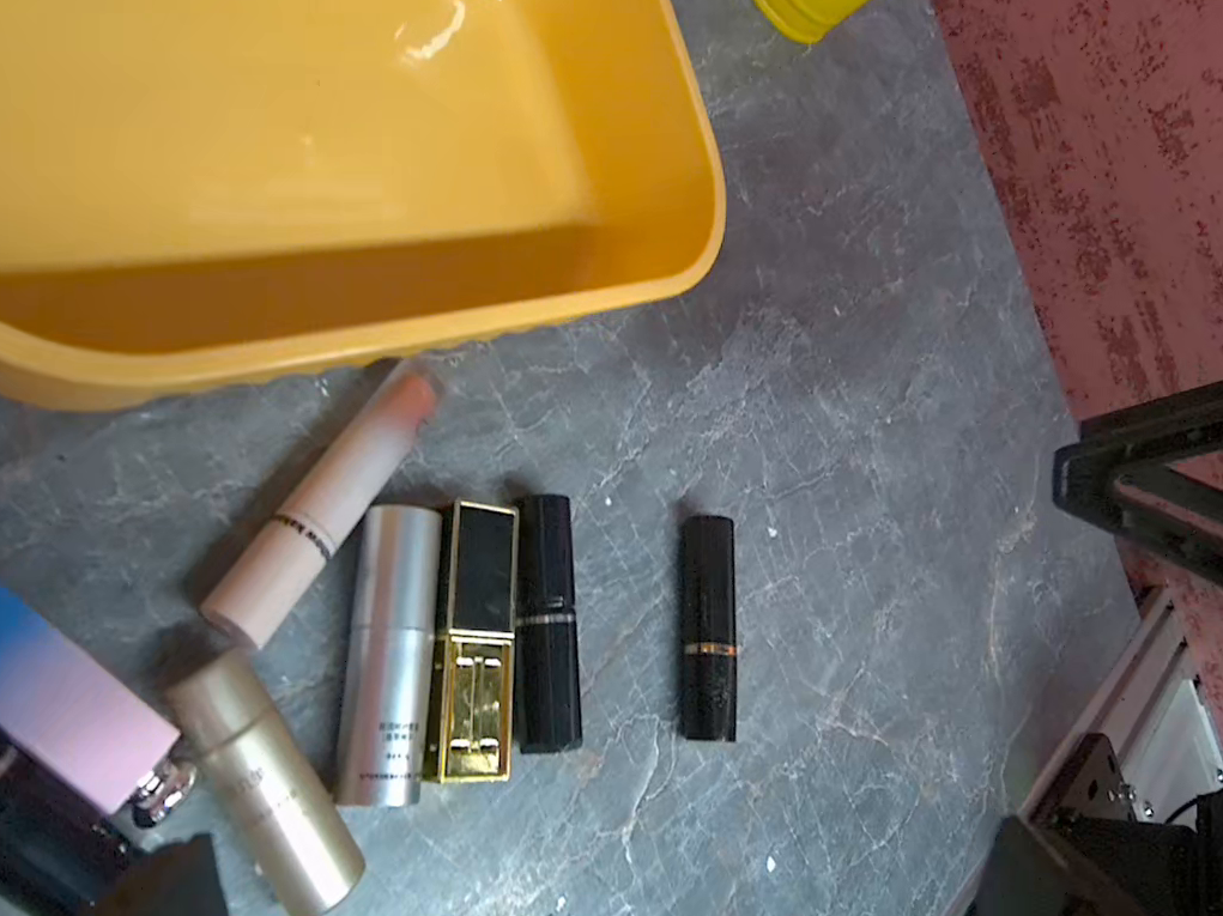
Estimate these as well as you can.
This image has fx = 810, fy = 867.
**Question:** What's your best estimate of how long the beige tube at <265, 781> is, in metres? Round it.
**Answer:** 0.06 m

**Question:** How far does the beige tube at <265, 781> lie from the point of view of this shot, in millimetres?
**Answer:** 195 mm

